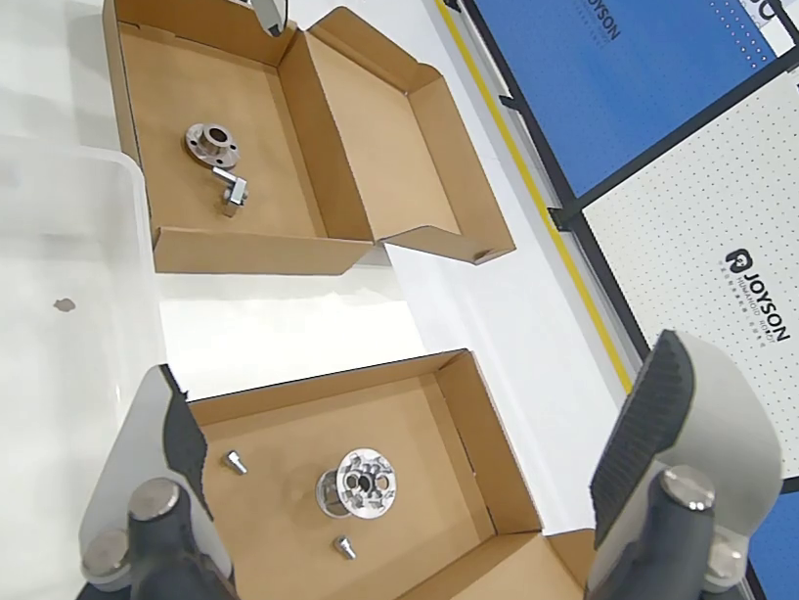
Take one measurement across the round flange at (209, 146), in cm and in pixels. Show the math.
True size ≈ 4.8 cm
Opposite edges: (186, 146), (237, 146)
Size in the image = 237 - 186 = 51 px
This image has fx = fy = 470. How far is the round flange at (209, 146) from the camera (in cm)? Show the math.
Distance from the camera = focal length · true size / size in the image = 470 · 4.8 / 51 = 44.2 cm
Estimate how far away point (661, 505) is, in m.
0.074
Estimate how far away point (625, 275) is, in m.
2.018
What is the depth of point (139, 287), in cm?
31.0
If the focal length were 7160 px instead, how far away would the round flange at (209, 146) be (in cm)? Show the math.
Distance from the camera = focal length · true size / size in the image = 7160 · 4.8 / 51 = 673.9 cm
